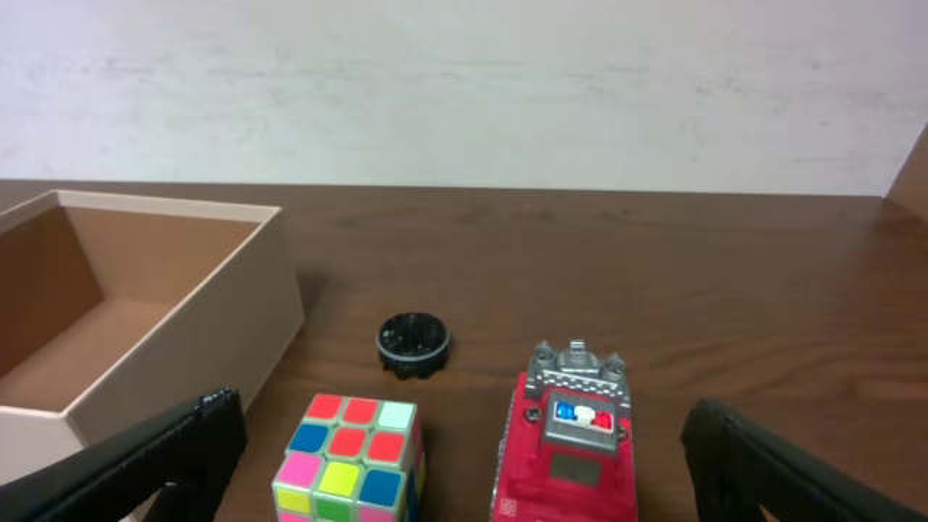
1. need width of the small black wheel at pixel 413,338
5.0 cm
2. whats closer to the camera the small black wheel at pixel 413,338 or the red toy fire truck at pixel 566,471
the red toy fire truck
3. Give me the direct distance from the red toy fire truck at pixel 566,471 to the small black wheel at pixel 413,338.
16.0 cm
